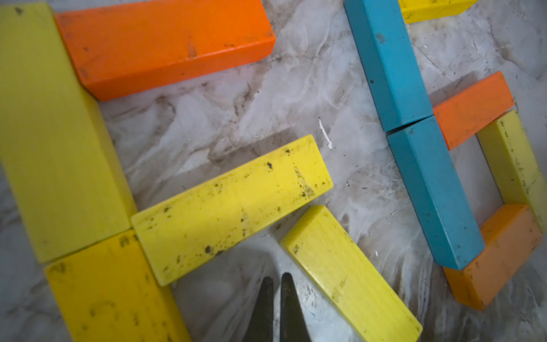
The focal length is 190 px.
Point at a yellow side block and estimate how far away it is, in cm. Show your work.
Position in the image: (189, 228)
Endpoints: (145, 251), (326, 168)
Size in the image = √((326 − 145)² + (251 − 168)²) = 199 px
Real size ≈ 8.6 cm
Depth = focal length × real size ÷ size in the image = 190 × 8.6 ÷ 199 = 8.2 cm
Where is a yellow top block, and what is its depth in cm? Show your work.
Position in the image: (318, 242)
Endpoints: (332, 301), (373, 265)
Size in the image = √((373 − 332)² + (301 − 265)²) = 55 px
Real size ≈ 2.8 cm
Depth = focal length × real size ÷ size in the image = 190 × 2.8 ÷ 55 = 9.7 cm
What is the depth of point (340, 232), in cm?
9.8
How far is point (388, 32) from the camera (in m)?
0.119
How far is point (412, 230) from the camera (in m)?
0.128
